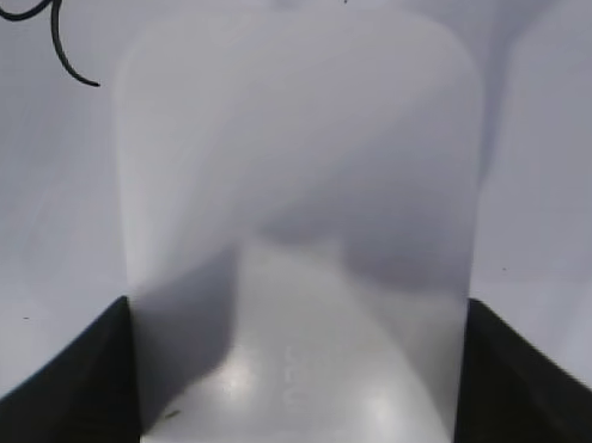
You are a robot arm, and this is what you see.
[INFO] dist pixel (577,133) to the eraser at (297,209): 13.6 centimeters
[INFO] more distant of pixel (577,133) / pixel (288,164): pixel (577,133)
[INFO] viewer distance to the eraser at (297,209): 10.3 centimeters
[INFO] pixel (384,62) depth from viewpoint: 9.8 centimeters
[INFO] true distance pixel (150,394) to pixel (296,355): 2.9 centimeters
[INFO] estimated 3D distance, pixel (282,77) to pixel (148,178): 3.0 centimeters
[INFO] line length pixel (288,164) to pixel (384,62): 2.4 centimeters
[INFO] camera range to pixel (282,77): 9.8 centimeters
